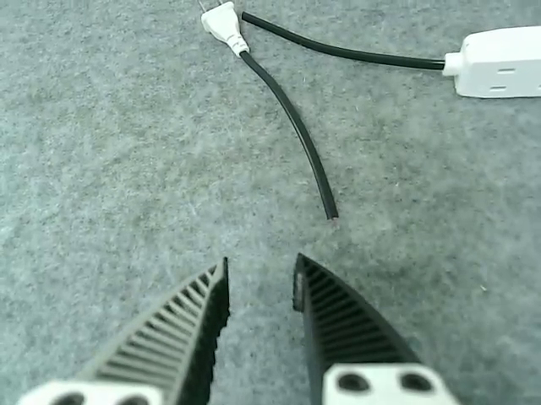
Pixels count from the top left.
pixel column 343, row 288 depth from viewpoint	11.0 cm
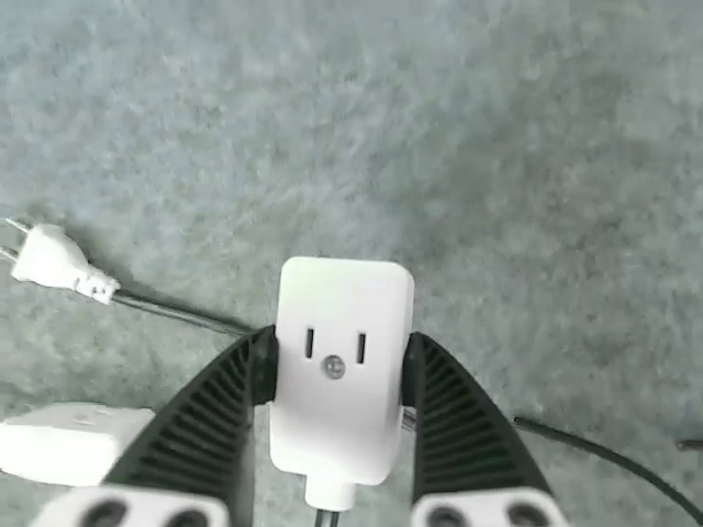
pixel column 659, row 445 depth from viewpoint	18.2 cm
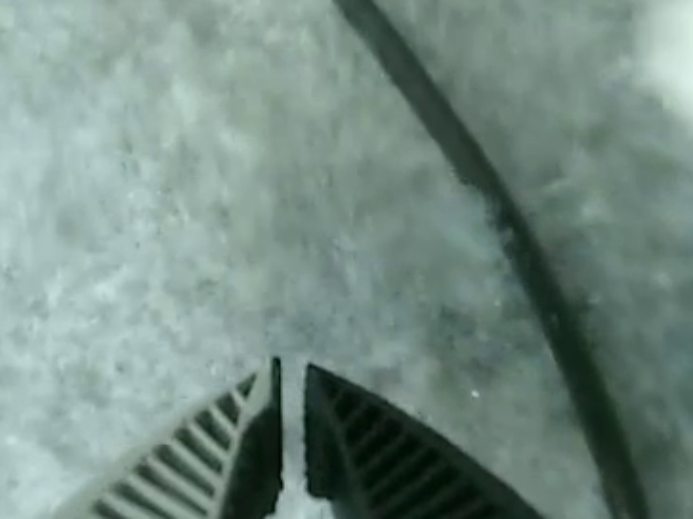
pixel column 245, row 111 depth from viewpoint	15.5 cm
